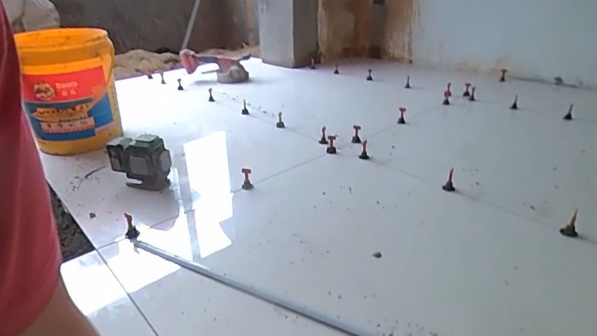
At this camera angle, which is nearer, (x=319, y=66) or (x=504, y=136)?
(x=504, y=136)

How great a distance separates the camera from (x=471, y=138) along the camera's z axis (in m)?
1.45

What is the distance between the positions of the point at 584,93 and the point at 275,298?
1507 mm

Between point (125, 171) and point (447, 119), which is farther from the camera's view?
point (447, 119)

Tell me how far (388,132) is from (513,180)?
43.4cm

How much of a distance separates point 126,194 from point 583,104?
60.09 inches

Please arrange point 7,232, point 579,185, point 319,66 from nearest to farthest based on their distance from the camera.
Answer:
point 7,232
point 579,185
point 319,66

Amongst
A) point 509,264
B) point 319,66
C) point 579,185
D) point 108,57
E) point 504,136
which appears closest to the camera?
point 509,264

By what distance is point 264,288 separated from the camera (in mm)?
698

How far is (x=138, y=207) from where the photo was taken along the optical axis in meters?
0.94

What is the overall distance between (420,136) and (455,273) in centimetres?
78.3

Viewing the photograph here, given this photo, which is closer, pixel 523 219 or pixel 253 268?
pixel 253 268

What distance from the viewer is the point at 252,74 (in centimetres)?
227.0

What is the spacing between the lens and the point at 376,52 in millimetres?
2266

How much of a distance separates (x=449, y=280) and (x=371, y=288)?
0.14 meters

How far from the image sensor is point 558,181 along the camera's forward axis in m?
1.03

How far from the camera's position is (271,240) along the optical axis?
2.735ft

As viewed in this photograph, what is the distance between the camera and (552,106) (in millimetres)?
1437

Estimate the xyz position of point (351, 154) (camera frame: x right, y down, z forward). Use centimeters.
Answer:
(15.9, -4.2, 121.1)

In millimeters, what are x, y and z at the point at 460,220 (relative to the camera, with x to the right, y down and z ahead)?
(343, 112, 860)

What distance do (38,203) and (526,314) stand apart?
0.70m

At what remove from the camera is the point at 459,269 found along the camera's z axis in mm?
725

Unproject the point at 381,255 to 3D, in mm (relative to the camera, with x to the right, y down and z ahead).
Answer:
(161, 172, 778)
